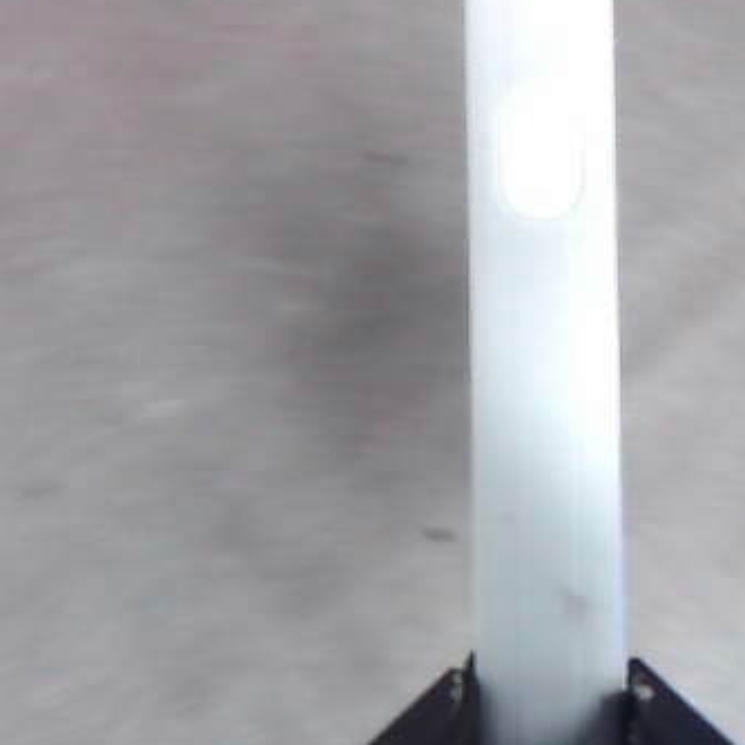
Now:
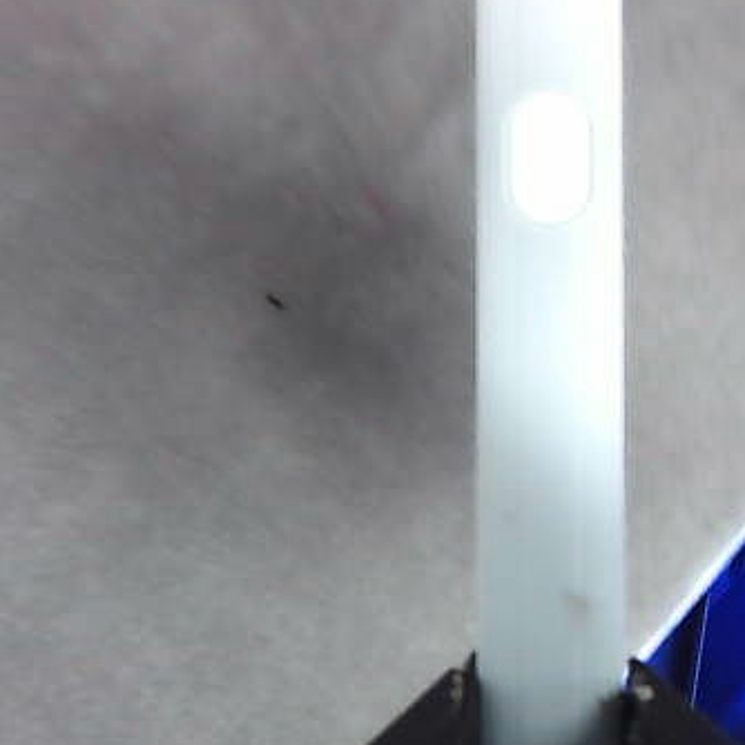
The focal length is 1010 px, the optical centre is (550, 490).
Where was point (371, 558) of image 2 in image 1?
out of view
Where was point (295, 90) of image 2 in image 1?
hidden
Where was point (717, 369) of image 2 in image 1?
out of view
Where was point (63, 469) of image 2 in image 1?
[193, 677]
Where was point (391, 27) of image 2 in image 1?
hidden
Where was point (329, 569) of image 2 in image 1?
out of view
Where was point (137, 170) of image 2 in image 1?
[315, 382]
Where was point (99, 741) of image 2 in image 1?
out of view
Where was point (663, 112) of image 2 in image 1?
out of view
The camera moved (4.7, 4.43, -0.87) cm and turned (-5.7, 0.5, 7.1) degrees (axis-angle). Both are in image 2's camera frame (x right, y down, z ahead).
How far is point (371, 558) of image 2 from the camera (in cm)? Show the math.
Same point in image 1: out of view, so can't triangulate
Estimated depth ≈ 30.4 cm
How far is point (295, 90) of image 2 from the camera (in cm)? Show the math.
Same point in image 1: hidden, so can't triangulate
Estimated depth ≈ 31.0 cm
